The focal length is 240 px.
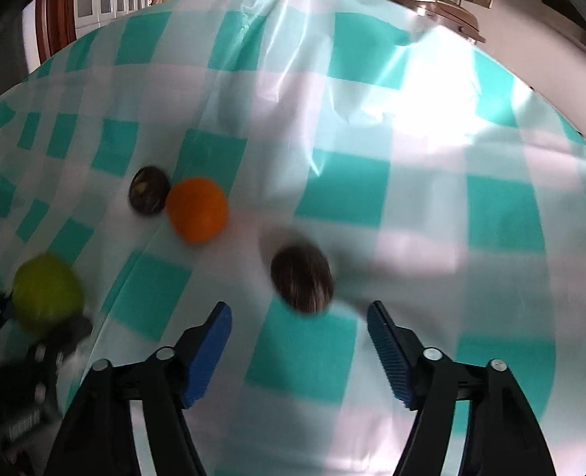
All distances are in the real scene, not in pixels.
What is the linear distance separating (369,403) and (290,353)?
54mm

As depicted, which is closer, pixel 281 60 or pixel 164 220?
pixel 281 60

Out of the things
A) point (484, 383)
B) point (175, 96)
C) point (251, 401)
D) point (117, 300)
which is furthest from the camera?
point (175, 96)

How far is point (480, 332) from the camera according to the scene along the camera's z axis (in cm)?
8.3

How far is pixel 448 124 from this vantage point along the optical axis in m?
0.134

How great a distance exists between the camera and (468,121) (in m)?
0.129

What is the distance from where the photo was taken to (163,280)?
14.5 cm

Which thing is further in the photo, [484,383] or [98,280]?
[98,280]

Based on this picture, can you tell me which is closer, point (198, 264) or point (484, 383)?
point (484, 383)

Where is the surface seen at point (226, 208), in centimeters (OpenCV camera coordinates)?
(-4.4, -2.0, 15.6)

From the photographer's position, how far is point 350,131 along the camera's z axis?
0.155m

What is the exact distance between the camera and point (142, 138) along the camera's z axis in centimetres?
17.5

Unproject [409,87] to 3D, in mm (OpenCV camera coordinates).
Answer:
(80, -106, 131)

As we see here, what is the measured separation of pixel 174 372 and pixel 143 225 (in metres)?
0.144

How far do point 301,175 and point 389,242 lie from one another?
7.7cm

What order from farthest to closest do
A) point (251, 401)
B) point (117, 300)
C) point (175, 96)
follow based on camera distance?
point (175, 96)
point (117, 300)
point (251, 401)

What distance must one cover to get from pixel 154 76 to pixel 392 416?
11.77 inches

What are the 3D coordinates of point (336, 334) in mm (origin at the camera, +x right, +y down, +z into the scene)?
(24, 54, 127)

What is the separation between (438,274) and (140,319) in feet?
0.595

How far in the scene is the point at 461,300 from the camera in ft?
0.325

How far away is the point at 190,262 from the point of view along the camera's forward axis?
15.5 cm

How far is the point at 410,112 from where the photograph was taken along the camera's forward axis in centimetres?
13.9

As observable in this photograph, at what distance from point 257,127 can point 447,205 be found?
145 millimetres
